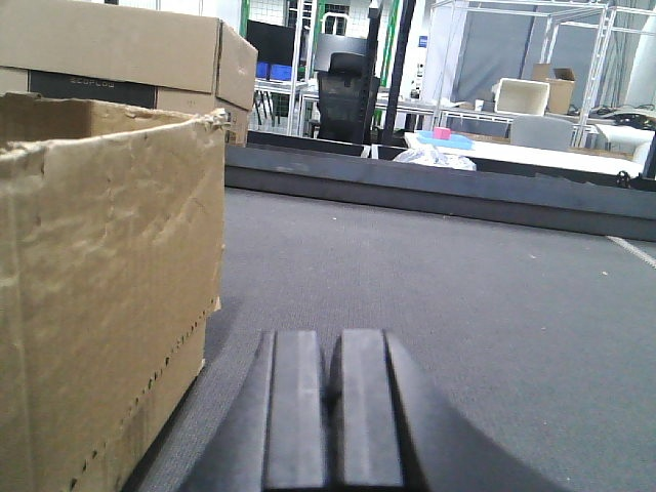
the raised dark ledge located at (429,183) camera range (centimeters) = 96.0
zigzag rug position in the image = No zigzag rug visible.
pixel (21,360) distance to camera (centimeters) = 16.1
